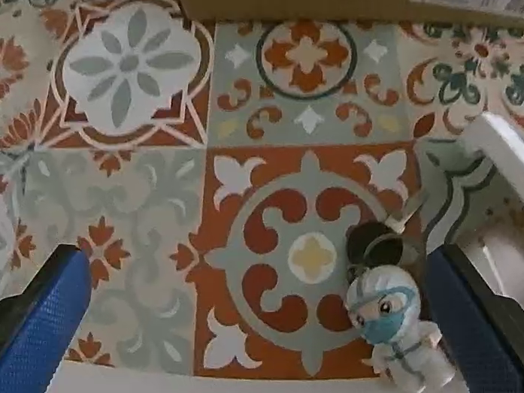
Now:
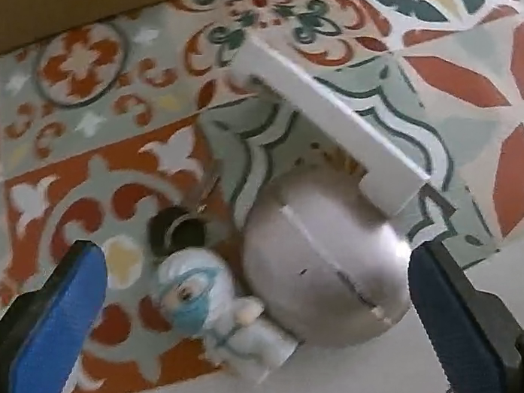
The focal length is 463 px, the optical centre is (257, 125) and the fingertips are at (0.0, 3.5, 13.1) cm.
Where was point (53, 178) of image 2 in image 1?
[261, 160]
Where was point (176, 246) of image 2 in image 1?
[376, 259]
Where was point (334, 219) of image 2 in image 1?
[522, 275]
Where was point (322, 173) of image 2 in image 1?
[506, 227]
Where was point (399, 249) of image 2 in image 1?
out of view
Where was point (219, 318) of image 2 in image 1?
[405, 335]
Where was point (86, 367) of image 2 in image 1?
[248, 348]
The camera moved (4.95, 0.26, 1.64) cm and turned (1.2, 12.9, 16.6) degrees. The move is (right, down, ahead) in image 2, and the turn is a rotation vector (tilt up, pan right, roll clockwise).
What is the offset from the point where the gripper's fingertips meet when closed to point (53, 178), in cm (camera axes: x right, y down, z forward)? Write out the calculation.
Match in image 1: (261, 160)
Lens distortion: too large to triangulate
Depth by eye: about 18.3 cm
Right of the camera: about -8.7 cm
Down from the camera: about 2.3 cm
From the fingertips = (right, down, depth) - fingertips = (-8.7, 2.3, 18.3) - (0.0, 3.5, 13.1) = (-8.7, -1.2, 5.2) cm
Between the fingers? no
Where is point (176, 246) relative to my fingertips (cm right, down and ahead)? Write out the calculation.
Match in image 1: (376, 259)
Lens distortion: too large to triangulate
Depth by eye: about 16.2 cm
Right of the camera: about -2.9 cm
Down from the camera: about 4.4 cm
From the fingertips = (right, down, depth) - fingertips = (-2.9, 4.4, 16.2) - (0.0, 3.5, 13.1) = (-2.9, 0.9, 3.1) cm
Between the fingers? no
